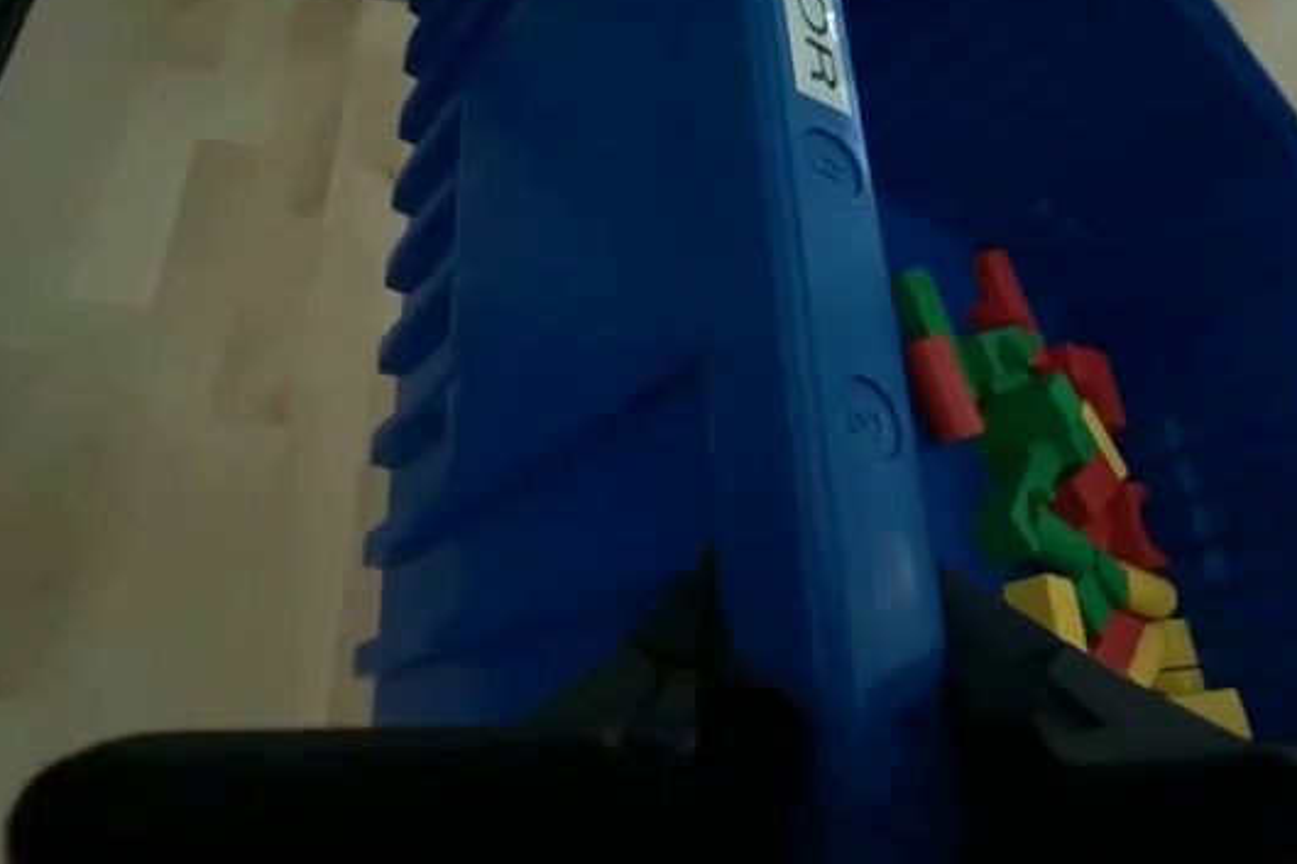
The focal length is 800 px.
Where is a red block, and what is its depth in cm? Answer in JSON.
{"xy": [943, 395], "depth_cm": 27.3}
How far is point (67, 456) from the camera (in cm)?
42.9
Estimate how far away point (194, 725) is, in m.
0.389
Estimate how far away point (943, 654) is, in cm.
7.8
